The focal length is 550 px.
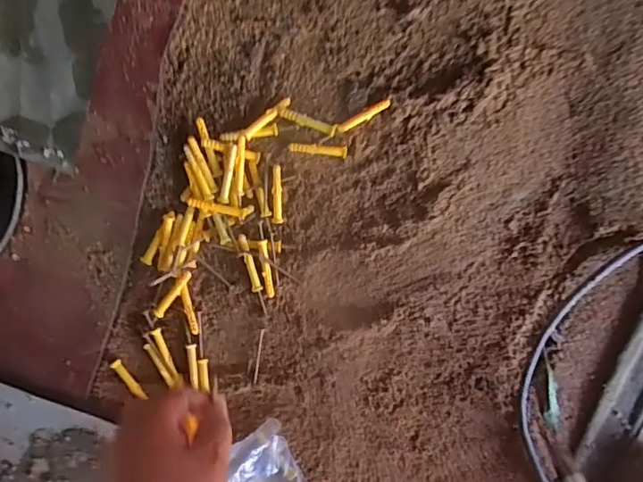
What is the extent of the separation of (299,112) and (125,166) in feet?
0.58

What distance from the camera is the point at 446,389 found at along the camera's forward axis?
55.2cm

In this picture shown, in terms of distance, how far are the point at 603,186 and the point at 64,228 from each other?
0.52m

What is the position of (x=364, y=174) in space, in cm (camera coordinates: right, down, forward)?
(4.3, -6.6, 54.5)

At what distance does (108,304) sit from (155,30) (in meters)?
0.27

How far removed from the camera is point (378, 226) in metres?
0.54

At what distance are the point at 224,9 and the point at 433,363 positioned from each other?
0.40 meters

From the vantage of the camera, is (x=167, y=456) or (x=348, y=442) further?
(x=348, y=442)

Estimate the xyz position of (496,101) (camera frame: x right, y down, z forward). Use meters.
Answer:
(0.169, -0.135, 0.531)

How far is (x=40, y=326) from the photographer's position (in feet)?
1.76

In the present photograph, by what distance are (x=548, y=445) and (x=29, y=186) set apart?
56.3 centimetres

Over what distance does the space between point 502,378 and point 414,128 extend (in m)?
0.26

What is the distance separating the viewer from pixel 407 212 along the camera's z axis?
545 millimetres

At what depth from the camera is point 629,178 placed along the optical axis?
52.6 centimetres

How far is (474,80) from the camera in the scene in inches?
20.55

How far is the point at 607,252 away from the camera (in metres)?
0.53

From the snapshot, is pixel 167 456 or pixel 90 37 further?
pixel 90 37

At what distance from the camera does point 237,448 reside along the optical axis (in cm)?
54.7

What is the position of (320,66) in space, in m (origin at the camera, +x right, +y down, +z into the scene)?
(-0.001, -0.169, 0.534)

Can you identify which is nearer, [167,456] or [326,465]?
[167,456]

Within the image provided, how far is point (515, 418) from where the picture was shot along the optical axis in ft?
1.79
